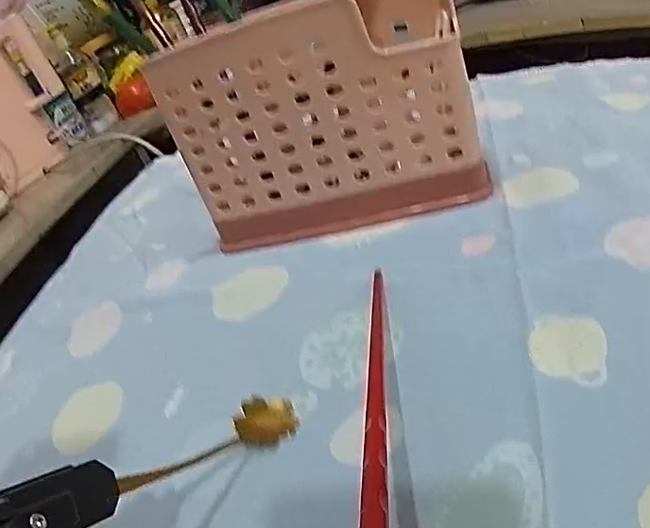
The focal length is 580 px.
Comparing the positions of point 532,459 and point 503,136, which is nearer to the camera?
point 532,459

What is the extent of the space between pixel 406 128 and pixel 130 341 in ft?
0.686

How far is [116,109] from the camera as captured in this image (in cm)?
103.1

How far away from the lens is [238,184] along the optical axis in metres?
0.375

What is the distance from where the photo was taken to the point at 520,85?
507 mm

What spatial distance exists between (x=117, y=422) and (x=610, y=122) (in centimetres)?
38.5

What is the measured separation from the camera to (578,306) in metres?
0.240

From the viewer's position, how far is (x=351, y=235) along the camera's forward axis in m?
0.357

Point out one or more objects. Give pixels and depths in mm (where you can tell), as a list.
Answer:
- pink perforated utensil holder (324, 125): 339 mm
- red chopstick (378, 427)
- spoon (266, 417): 241 mm

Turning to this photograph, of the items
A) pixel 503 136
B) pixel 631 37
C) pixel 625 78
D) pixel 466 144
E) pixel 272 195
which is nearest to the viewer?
pixel 466 144

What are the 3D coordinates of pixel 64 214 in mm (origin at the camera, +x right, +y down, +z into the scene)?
(-292, -69, 620)

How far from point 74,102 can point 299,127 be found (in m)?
0.803

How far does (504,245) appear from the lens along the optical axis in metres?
0.298

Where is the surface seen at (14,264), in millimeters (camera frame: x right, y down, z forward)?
(-310, -17, 533)

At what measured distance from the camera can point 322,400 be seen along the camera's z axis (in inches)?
9.81

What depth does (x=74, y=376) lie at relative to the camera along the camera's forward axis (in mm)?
349

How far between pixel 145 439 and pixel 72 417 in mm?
72

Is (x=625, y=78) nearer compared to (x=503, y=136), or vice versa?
(x=503, y=136)
